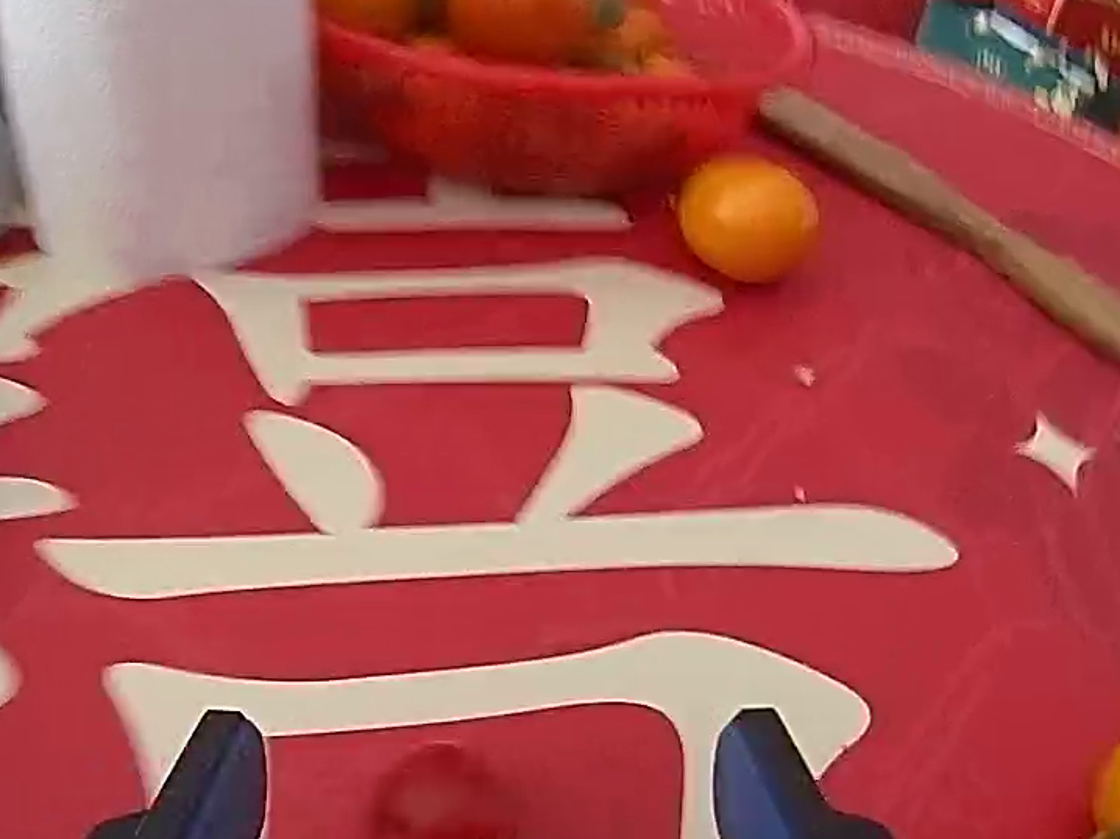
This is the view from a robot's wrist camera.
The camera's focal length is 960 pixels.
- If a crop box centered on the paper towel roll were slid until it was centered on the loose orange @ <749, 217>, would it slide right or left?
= right
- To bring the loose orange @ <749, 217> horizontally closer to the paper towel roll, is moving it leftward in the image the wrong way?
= no
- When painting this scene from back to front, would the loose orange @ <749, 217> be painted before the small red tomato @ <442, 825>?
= yes
